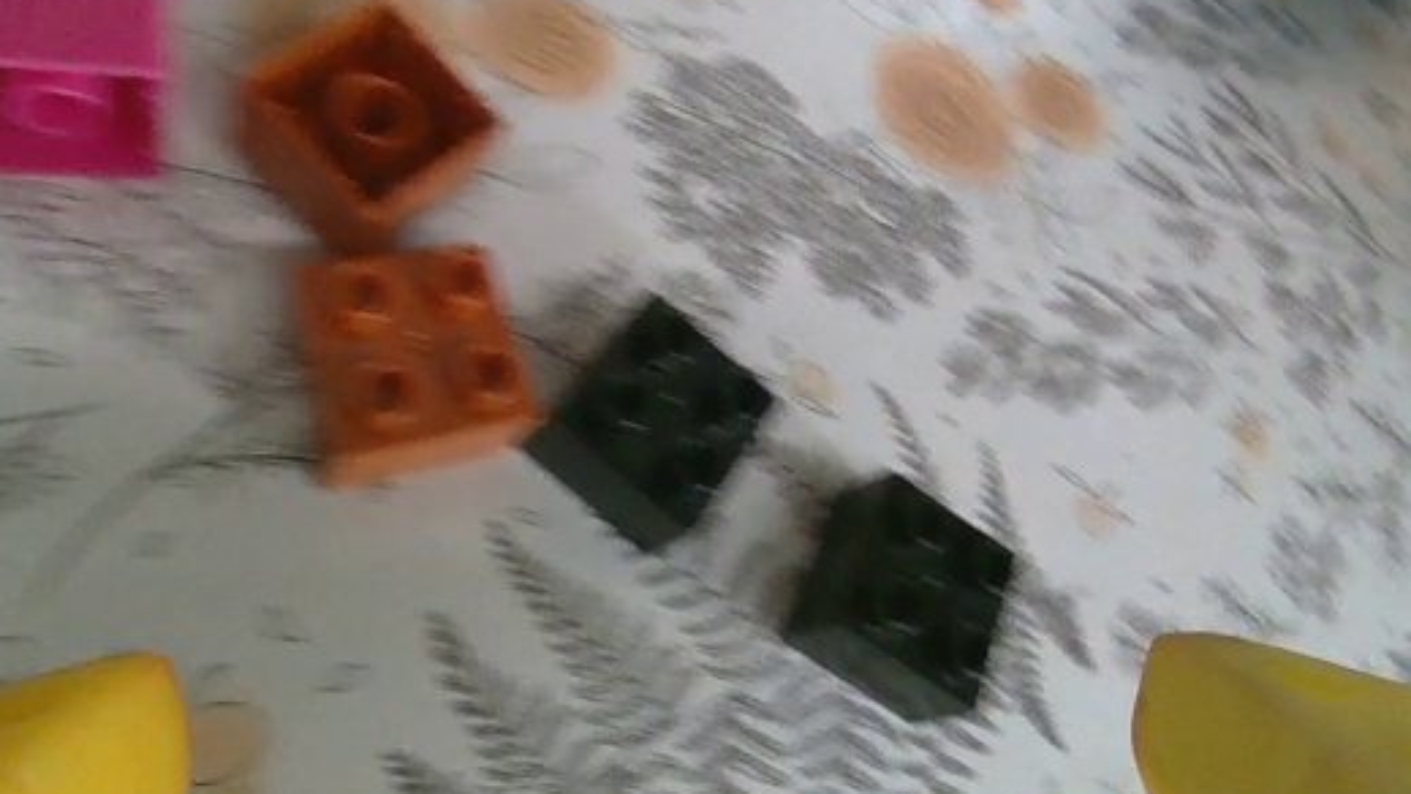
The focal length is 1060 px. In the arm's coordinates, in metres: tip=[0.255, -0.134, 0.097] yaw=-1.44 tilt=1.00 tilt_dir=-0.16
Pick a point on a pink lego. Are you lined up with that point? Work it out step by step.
Pink lego: at (44, 58)
Where the gripper would land if it went straight down: (441, 771)
Error right in the image ~ -0.071 m
Error up in the image ~ 0.086 m
Image right, in the arm's axes = (cos(yaw), sin(yaw)) = (cos(-1.44), sin(-1.44)) = (0.130, -0.991)
Image up, in the arm's axes = (-sin(yaw), cos(yaw)) = (0.991, 0.130)
Move = error right * image right + error up * image up = -0.071 * (0.130, -0.991) + 0.086 * (0.991, 0.130) = (0.076, 0.082) m
Target = tip + move = (0.255, -0.134) + (0.076, 0.082) = (0.331, -0.052) m
Length of the move = sqrt(0.076**2 + 0.082**2) = 0.112 m
Lined up (within 0.02 m)? 0.112 >= 0.02, so no
